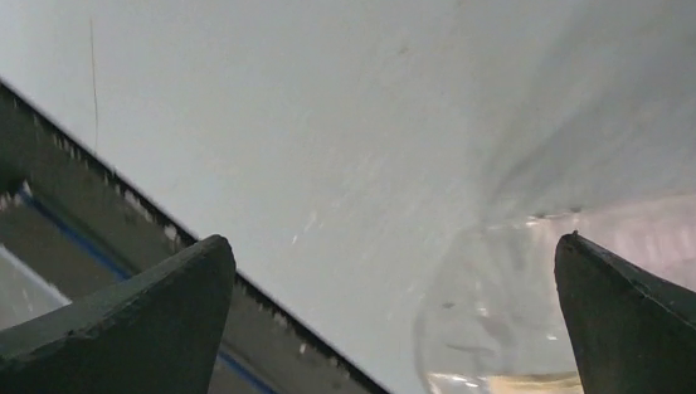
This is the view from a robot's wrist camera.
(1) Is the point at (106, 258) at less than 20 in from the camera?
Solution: yes
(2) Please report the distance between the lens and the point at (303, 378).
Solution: 12.6 in
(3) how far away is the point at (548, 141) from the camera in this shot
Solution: 7.6 in
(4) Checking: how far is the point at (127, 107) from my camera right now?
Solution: 10.8 in
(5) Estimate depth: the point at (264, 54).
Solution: 8.9 in
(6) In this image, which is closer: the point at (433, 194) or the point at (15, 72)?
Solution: the point at (433, 194)
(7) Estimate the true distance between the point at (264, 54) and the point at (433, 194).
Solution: 3.6 in
